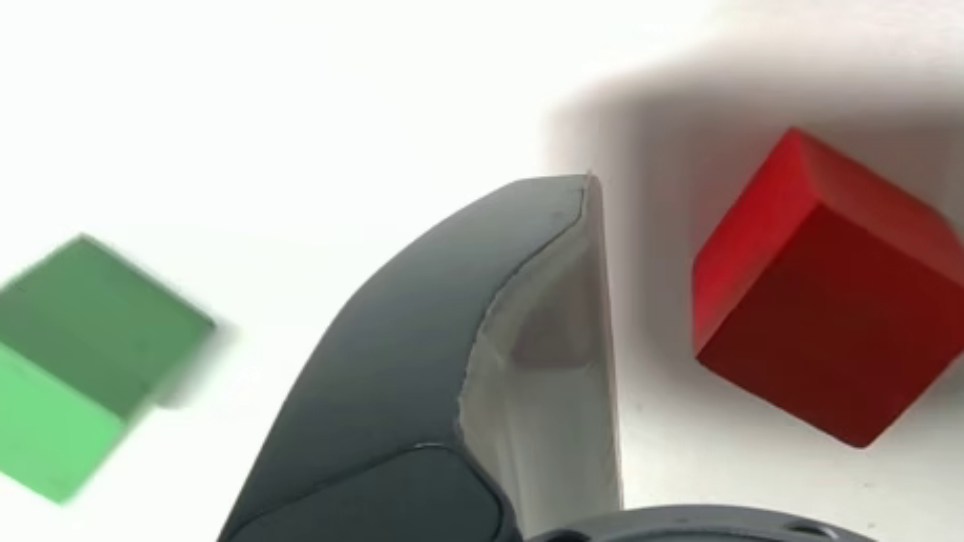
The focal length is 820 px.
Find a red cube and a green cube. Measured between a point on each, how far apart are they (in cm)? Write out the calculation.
Red cube: pixel (839, 295), depth ≈ 14.4 cm
Green cube: pixel (49, 368), depth ≈ 17.8 cm
Difference in the image plane ≈ 16.3 cm
Depth difference = 17.8 − 14.4 = 3.4 cm
Straight-line distance = √(difference in the image plane² + depth difference²) = √(16.3² + 3.4²) = 16.7 cm
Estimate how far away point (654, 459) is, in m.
0.219
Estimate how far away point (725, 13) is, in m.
0.162
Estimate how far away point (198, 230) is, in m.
0.200
